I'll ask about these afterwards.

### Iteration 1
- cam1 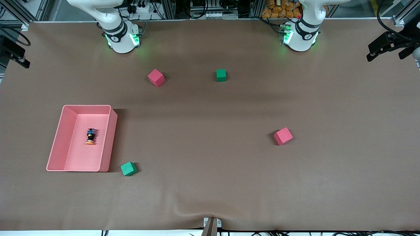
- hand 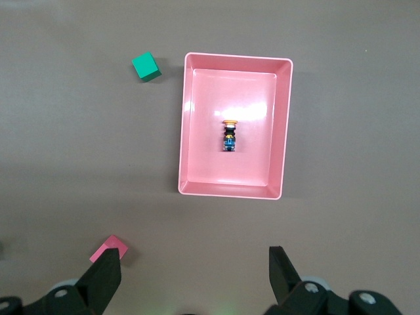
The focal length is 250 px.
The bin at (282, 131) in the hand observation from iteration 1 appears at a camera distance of 0.602 metres.

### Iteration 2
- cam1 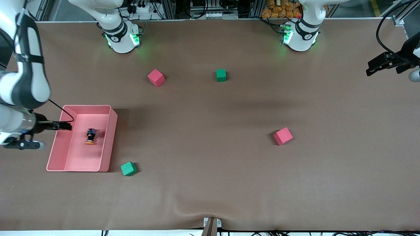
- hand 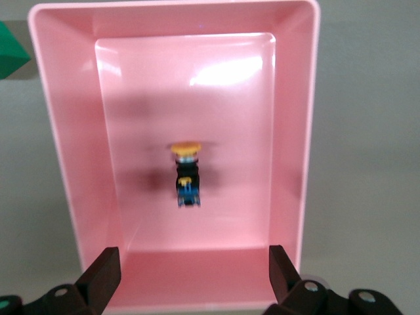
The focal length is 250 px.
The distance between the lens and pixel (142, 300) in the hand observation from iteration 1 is 0.731 metres.
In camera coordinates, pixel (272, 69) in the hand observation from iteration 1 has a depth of 0.638 metres.
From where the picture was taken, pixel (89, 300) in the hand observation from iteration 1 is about 0.113 metres away.
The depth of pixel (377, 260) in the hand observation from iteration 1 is 0.715 metres.
